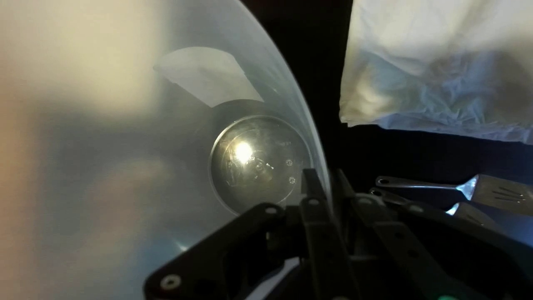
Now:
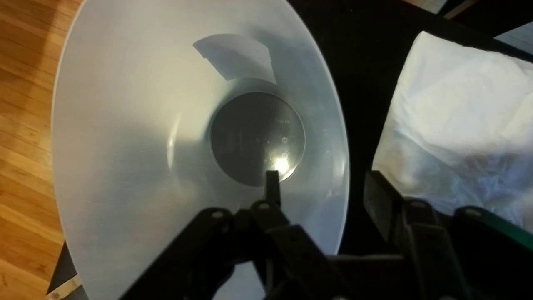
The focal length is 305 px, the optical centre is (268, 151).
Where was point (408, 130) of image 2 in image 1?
[372, 45]
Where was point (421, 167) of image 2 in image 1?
[389, 82]
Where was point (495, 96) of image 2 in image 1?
out of view
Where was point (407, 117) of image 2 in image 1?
[369, 31]
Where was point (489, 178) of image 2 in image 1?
[452, 80]
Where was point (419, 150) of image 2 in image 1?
[385, 64]
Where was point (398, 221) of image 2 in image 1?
on the gripper
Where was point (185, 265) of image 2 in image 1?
on the gripper
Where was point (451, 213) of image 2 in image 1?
[421, 122]
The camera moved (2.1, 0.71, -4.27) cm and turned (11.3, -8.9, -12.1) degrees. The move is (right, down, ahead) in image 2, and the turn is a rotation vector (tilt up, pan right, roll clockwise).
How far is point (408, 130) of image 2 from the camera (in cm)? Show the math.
Same point in image 1: (372, 45)
Lens distortion: small
With the camera's turn undone = (372, 45) rotated by (-11.3, 8.9, 12.1) degrees = (437, 133)
Disparity in x = 437 - 408 = 29 px
Pixels from centre = 437 - 268 = 169 px
Depth = (focal length * move right - pixels from centre * move ahead) / disparity = (305 * 2.1 - 169 * (-4.27)) / 29 = (640.5 - (-721.63)) / 29 = 1362.13 / 29 = 47.0 cm
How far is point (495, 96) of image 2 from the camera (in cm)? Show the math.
Same point in image 1: out of view, so can't triangulate
Depth: about 45.0 cm
